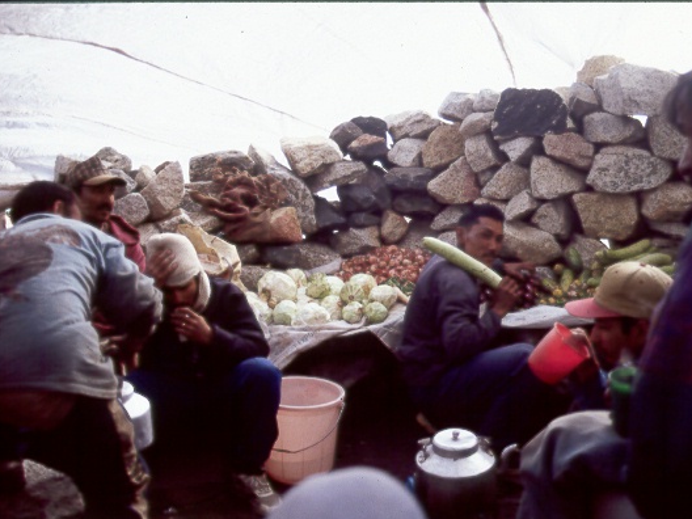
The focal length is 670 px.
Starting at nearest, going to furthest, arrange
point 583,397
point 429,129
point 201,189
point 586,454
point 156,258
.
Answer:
point 586,454
point 583,397
point 156,258
point 201,189
point 429,129

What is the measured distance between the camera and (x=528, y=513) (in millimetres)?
1822

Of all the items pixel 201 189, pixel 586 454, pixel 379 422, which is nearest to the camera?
pixel 586 454

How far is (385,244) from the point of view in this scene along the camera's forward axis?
21.8 ft

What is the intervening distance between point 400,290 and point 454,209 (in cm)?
161

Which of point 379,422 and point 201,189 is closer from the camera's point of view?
point 379,422

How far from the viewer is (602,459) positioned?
1.60 m

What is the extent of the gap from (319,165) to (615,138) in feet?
8.47

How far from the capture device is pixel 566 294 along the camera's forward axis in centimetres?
539

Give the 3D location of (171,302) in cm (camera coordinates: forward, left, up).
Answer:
(306, 80, -19)

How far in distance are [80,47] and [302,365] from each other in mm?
2344

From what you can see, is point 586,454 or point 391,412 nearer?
point 586,454

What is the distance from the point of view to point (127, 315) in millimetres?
2475

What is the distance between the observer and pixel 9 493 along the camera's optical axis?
3.21 m

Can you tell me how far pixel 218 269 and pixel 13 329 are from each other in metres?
1.99

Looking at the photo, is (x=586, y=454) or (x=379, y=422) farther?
(x=379, y=422)

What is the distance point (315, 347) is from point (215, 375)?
0.88 metres

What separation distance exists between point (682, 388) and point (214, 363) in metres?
2.27

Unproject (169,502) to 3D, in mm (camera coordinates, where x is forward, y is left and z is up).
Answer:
(3329, 876, -1209)

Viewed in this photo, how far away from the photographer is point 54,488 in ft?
11.2

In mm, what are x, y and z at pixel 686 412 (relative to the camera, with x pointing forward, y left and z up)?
(1255, -640, -287)

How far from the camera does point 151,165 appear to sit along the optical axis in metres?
5.78

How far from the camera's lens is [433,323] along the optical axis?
133 inches
